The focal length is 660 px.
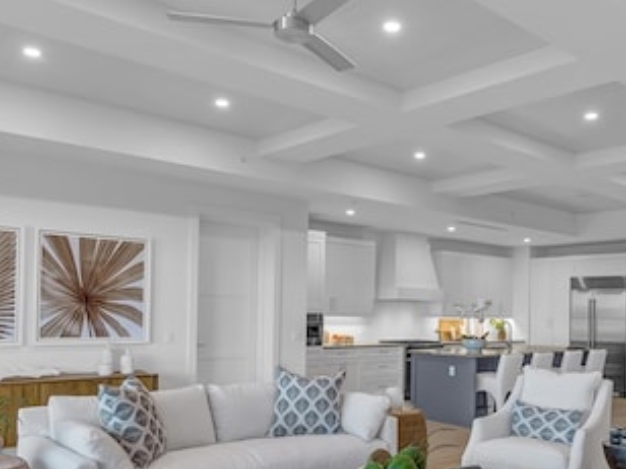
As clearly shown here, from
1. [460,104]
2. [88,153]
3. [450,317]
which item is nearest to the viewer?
[460,104]

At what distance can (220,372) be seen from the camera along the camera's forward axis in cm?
681

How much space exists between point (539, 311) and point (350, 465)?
7.66 meters

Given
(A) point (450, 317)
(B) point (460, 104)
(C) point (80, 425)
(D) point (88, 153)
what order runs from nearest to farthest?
(C) point (80, 425), (B) point (460, 104), (D) point (88, 153), (A) point (450, 317)

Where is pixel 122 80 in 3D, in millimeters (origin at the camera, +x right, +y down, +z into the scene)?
(-1256, -1018, 4719)

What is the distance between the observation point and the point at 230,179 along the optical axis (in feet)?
20.3

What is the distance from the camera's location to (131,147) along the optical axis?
5.35 meters

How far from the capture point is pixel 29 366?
18.0 feet

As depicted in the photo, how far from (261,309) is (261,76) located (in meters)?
3.51

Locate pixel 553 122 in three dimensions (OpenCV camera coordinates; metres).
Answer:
(1.93, -0.88, 5.19)

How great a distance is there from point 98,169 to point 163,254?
931mm

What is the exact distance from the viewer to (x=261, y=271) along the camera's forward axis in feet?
23.2

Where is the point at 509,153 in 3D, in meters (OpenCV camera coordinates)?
(1.67, -0.68, 5.54)

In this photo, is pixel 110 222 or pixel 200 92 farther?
pixel 110 222

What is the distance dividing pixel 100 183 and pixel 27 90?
1206mm

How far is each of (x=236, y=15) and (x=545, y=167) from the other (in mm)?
3510

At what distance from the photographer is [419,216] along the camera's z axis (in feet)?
26.2

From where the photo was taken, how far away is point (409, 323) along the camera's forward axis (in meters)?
10.1

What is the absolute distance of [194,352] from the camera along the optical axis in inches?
248

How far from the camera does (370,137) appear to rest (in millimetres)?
5134

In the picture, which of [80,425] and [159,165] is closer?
[80,425]

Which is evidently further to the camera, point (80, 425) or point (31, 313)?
point (31, 313)

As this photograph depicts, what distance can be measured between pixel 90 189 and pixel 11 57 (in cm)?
168
